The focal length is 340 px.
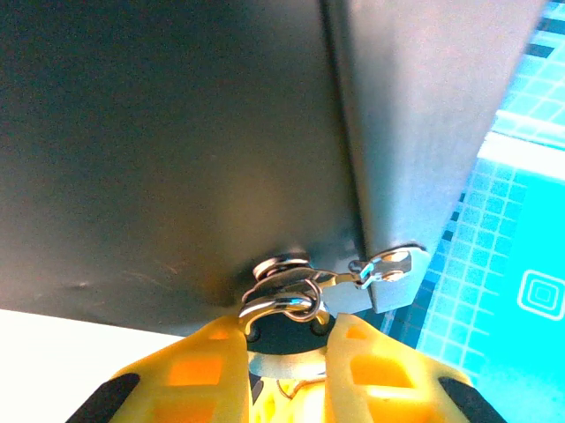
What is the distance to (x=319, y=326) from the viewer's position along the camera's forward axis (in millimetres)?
83

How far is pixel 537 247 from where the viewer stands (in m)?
0.65

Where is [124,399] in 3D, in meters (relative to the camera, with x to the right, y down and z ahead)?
(-0.026, 0.031, 0.056)

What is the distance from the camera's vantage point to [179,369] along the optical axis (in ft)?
0.21

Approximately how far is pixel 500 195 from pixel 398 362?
0.75 m

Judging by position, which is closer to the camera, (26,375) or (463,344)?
(26,375)

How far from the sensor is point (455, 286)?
646 millimetres

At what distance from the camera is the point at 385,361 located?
0.219 feet

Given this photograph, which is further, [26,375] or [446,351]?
[446,351]

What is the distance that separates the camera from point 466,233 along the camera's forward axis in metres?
0.67

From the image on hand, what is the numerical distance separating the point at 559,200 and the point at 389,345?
31.02 inches

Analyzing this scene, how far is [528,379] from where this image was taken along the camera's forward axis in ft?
1.91

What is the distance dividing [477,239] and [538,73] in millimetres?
303

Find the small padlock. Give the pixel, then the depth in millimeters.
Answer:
(282,342), 77 millimeters

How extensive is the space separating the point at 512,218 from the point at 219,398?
764mm

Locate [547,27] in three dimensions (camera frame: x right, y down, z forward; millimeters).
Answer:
(360, -249, 462)

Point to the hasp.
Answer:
(387, 264)

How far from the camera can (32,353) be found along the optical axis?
16.9 centimetres

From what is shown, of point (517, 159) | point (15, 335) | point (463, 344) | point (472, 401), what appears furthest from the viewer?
point (517, 159)
